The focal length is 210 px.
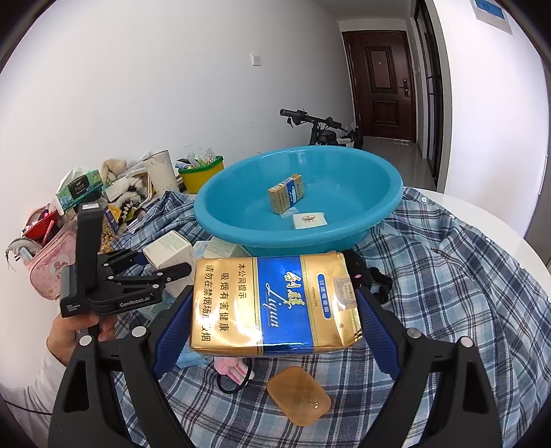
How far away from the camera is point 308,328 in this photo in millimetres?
96

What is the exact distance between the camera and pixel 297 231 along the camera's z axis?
21.5 cm

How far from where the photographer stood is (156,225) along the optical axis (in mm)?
418

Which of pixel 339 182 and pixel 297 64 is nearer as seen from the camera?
pixel 339 182

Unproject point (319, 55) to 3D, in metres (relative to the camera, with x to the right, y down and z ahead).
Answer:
(0.541, -2.107, 1.853)

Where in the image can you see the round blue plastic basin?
[379, 193]

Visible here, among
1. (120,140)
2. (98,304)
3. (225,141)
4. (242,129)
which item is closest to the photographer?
(98,304)

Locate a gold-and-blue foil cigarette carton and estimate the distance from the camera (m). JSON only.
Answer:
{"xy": [276, 307], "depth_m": 0.103}

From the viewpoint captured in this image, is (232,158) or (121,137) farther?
(232,158)

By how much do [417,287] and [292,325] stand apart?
0.708ft

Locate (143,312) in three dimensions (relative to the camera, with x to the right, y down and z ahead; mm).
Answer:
(-188, 117, 246)

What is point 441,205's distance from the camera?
36.7 centimetres

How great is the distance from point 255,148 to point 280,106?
1.602 ft

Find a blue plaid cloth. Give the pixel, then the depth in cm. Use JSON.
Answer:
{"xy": [448, 276], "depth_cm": 21.0}

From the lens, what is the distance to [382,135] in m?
3.382

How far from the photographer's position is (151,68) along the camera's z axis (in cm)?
58.5

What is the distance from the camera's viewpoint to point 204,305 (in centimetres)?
9.9

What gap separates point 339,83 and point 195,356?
3523 millimetres

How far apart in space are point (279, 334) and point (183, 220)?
1.306 ft

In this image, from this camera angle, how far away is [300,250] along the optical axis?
0.251 meters
